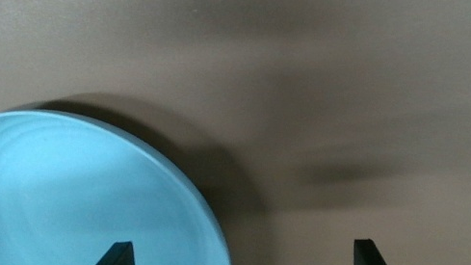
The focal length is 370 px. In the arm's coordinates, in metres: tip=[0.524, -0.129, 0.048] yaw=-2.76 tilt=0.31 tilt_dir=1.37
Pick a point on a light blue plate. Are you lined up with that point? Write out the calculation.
Light blue plate: pixel (59, 185)
Going straight down, the gripper lands at: (267, 177)
Error right in the picture: about -0.133 m
Error up in the picture: about -0.014 m
Picture right, in the arm's axes = (cos(yaw), sin(yaw)) = (cos(-2.76), sin(-2.76)) = (-0.928, -0.372)
Picture up, in the arm's axes = (-sin(yaw), cos(yaw)) = (0.372, -0.928)
Move = error right * picture right + error up * picture up = -0.133 * (-0.928, -0.372) + (-0.014) * (0.372, -0.928) = (0.118, 0.062) m
Goal = tip + move = (0.524, -0.129) + (0.118, 0.062) = (0.642, -0.067) m
Distance to move = sqrt(0.118^2 + 0.062^2) = 0.133 m
Lined up (within 0.02 m)? 0.133 >= 0.02, so no
